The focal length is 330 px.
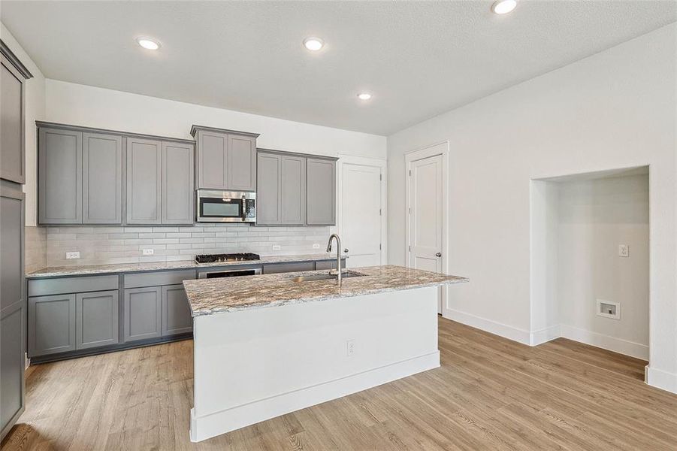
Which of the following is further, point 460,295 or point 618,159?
point 460,295

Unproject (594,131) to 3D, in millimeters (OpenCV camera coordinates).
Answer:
(2425, -885, 3102)

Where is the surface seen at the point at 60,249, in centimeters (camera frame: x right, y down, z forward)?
(-308, 27, 362)

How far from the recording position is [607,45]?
2.95 metres

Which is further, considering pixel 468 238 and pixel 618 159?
pixel 468 238

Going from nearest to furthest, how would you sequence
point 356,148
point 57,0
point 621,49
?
1. point 57,0
2. point 621,49
3. point 356,148

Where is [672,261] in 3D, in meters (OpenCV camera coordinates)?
(2.68, 0.29, 2.64)

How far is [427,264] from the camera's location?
197 inches

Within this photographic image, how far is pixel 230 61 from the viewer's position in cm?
319

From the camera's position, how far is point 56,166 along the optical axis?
3355 millimetres

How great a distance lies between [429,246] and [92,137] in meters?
4.45

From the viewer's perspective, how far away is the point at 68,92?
3689 millimetres

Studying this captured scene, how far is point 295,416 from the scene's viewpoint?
2307mm

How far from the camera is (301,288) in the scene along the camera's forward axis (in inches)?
90.7

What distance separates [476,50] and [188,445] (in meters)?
3.79

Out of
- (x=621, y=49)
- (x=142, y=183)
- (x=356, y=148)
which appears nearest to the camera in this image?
(x=621, y=49)

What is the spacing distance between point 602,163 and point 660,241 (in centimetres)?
82

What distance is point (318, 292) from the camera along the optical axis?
2182 mm

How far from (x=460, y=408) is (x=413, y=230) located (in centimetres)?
317

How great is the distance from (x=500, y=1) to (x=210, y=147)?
10.7 feet

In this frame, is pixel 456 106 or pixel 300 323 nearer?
pixel 300 323

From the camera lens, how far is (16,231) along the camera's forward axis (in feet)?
7.04

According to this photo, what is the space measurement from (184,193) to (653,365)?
4.89m
